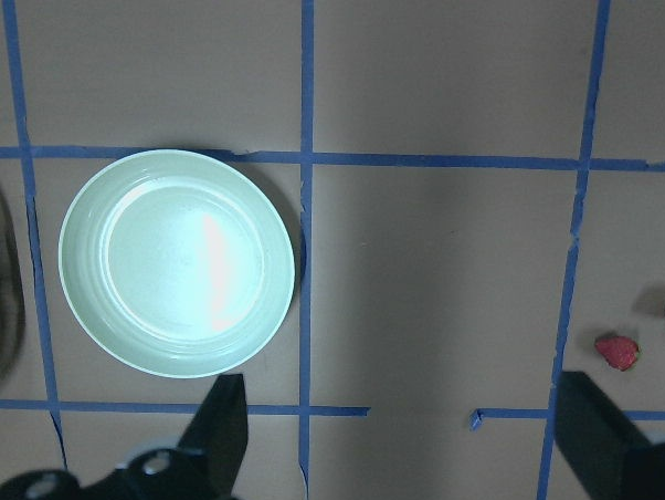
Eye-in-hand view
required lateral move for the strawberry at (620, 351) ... Right
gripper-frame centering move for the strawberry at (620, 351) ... 21.0 cm to the right, 10.0 cm down
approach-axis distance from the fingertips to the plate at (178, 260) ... 28.8 cm
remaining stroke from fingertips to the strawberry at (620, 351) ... 28.9 cm
